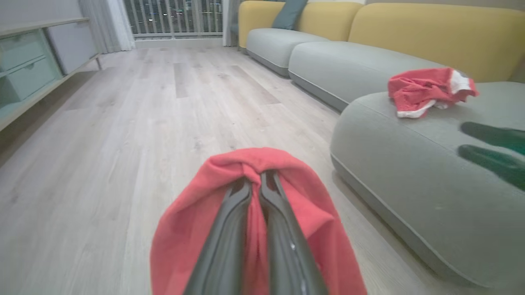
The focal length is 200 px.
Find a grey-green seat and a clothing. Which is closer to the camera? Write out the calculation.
Grey-green seat: pixel (451, 208), depth ~ 41.6 cm
Clothing: pixel (423, 88), depth ~ 50.7 cm
Depths: 41.6 < 50.7
Answer: grey-green seat
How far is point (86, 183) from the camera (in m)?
0.796
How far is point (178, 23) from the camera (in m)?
3.723
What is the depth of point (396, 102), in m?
0.541
